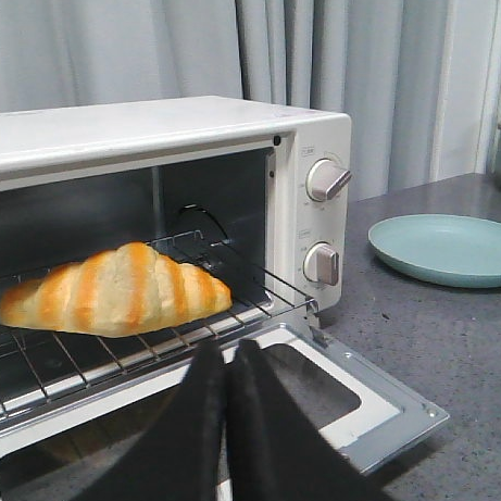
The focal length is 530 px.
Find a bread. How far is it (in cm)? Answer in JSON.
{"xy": [129, 290], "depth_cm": 35.3}
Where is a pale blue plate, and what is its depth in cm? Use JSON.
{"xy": [448, 250], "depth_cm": 64.2}
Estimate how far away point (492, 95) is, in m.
0.968
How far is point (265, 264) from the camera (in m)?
0.474
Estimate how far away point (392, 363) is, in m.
0.445
